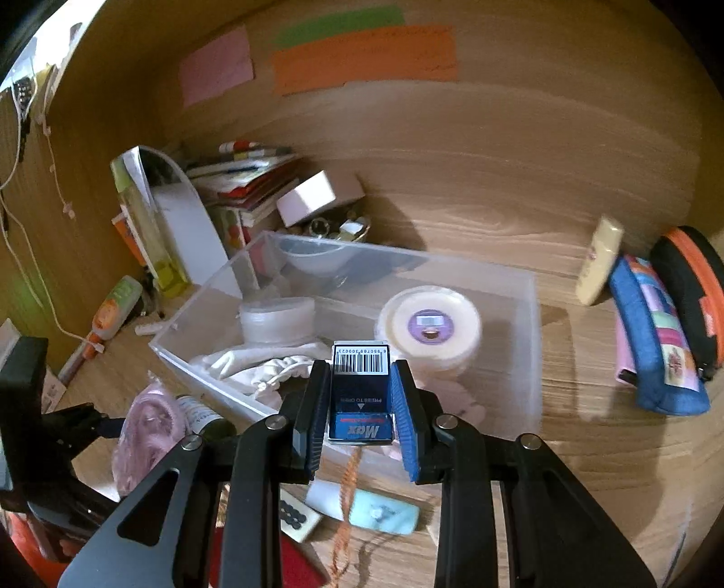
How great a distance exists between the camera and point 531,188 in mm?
237

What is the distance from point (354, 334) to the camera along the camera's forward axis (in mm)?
259

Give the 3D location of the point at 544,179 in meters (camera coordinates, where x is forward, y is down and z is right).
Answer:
(0.223, -0.126, 0.193)

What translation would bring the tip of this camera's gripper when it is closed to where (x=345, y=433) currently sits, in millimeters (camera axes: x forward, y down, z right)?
(-25, 17, -6)

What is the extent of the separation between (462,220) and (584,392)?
0.735 feet

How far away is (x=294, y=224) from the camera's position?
0.960 feet

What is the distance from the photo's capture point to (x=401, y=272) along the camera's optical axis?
234mm

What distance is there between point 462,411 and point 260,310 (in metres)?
0.154

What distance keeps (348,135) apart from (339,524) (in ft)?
1.176

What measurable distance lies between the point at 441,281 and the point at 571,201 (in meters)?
0.185

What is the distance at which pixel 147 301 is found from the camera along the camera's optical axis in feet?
1.084

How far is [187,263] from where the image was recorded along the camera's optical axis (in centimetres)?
33.5

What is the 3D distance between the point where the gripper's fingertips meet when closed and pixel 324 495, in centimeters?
9.1

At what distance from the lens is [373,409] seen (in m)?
0.109

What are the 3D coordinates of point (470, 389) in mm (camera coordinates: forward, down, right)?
(200, 70, 88)

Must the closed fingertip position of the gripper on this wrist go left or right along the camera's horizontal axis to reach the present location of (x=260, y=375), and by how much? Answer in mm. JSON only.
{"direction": "left", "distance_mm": 64}

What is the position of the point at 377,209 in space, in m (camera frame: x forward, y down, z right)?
(0.327, -0.111, 0.023)

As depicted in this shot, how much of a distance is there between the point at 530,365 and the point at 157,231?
425 millimetres

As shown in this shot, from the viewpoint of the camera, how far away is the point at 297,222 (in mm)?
289

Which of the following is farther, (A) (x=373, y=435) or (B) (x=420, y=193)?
(B) (x=420, y=193)

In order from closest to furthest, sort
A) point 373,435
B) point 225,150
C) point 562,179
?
point 373,435 → point 562,179 → point 225,150

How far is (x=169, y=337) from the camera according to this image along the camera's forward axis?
0.594 feet

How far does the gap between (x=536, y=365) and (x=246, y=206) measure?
0.915 ft

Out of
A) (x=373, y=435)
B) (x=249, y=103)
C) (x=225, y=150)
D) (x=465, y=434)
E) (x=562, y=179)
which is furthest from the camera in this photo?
(x=225, y=150)

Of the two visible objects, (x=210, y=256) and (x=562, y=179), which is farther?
(x=210, y=256)

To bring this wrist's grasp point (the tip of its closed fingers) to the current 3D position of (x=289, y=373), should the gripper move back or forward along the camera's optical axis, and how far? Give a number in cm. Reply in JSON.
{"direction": "forward", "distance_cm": 4.5}

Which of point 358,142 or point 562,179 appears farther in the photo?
point 358,142
